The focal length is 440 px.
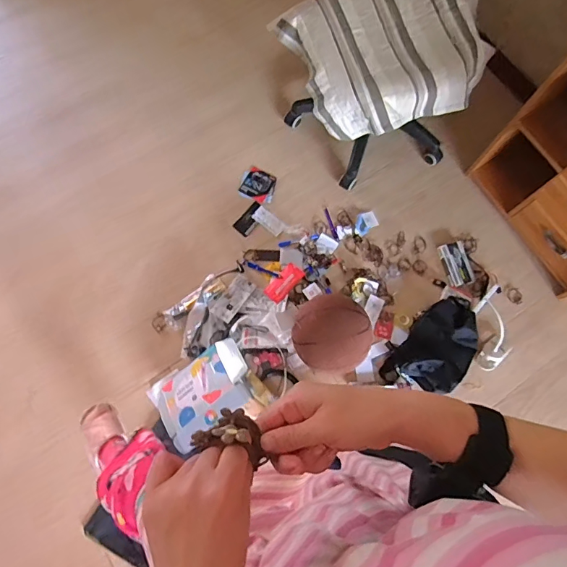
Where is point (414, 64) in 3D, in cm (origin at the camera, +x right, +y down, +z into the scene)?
(36.2, -60.4, 120.3)

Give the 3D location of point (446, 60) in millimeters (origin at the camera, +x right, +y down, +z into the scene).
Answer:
(455, -622, 1216)

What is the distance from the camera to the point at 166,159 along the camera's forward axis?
1565 mm

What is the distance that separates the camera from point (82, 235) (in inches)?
58.82

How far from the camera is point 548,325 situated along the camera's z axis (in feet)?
4.80

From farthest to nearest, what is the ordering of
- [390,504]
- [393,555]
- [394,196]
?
1. [394,196]
2. [390,504]
3. [393,555]

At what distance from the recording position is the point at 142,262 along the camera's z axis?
1462 mm

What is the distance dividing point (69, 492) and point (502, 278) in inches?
59.28

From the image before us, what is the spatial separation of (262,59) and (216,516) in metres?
1.59

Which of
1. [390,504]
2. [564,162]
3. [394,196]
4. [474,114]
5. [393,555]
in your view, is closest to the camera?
[393,555]

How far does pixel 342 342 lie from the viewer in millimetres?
1216

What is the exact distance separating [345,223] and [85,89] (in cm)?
109.7

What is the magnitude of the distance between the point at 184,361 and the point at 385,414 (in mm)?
1075

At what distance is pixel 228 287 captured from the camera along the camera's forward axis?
1395 millimetres

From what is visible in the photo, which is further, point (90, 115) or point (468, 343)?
point (90, 115)

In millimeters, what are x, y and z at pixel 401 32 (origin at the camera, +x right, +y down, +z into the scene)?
(338, -719, 1247)

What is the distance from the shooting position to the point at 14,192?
150.5cm

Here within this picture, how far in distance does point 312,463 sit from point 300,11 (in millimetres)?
1255

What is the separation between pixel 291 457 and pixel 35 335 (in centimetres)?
130.5

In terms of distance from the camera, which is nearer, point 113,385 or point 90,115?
point 113,385

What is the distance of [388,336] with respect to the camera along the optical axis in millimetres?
1387

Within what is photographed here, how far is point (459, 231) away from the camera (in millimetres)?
1496

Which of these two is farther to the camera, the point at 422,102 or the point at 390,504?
the point at 422,102
